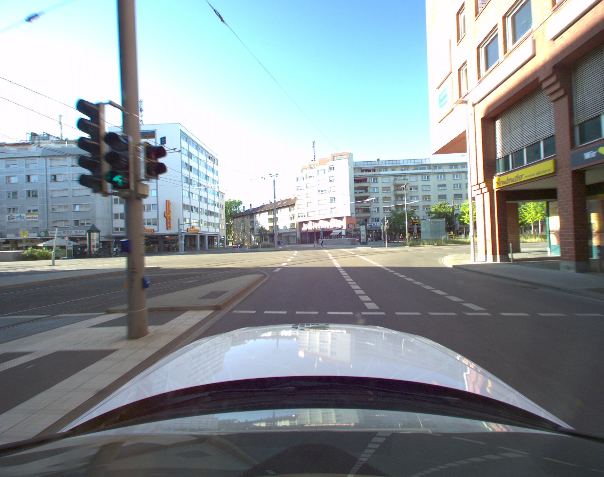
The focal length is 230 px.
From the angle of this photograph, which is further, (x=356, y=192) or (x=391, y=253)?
(x=356, y=192)

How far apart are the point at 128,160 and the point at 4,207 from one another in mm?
66286

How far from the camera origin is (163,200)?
45.0 m

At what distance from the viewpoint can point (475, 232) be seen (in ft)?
39.3

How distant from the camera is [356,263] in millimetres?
13345

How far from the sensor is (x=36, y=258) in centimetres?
3584

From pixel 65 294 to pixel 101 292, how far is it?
1065mm

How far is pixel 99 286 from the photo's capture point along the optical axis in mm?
8925

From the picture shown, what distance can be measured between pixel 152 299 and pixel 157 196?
47.2 m

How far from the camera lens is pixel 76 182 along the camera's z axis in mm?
42822

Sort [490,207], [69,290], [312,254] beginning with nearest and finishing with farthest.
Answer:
[69,290], [490,207], [312,254]

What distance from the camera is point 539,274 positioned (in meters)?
7.90

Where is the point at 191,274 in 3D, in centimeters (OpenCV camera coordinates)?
(-530, 171, 1113)

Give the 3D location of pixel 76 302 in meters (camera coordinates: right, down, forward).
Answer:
(-6.24, 1.75, 6.52)

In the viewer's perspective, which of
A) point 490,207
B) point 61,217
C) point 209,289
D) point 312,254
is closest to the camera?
point 209,289

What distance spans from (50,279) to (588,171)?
22700mm

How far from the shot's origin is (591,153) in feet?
24.2

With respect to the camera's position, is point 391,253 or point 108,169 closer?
point 108,169

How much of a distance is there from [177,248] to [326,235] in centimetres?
4343

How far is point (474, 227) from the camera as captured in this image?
1199cm

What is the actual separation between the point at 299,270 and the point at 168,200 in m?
43.0

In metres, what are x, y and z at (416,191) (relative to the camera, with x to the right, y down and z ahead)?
(31.27, -12.60, 61.59)

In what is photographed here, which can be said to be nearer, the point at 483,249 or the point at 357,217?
the point at 483,249
